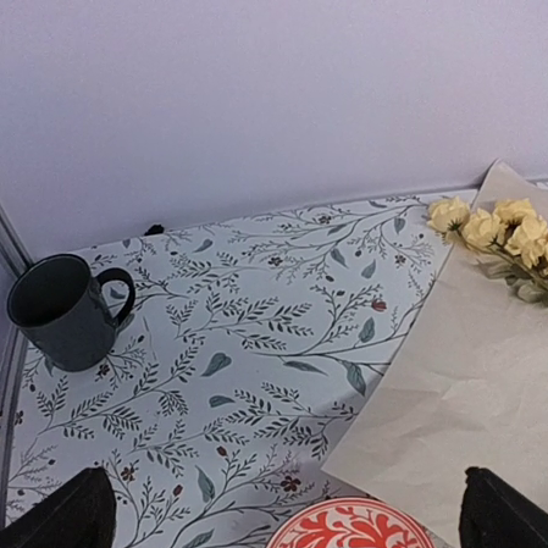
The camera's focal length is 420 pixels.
Q1. Should a person facing the camera turn right to look at the paper at <498, 385>?
A1. No

Q2. To centre the paper at <498, 385> in the photo, should the camera be panned left or right?
A2. Right

Q3. Suppose the dark mug at <61, 320> was the goal and the gripper had been traveling to the left as the camera sees it. Has it overshot or stopped short?
A3. Stopped short

Q4. Would nudging the camera leftward bring the dark mug at <61, 320> closer to the middle of the view?
A4. Yes

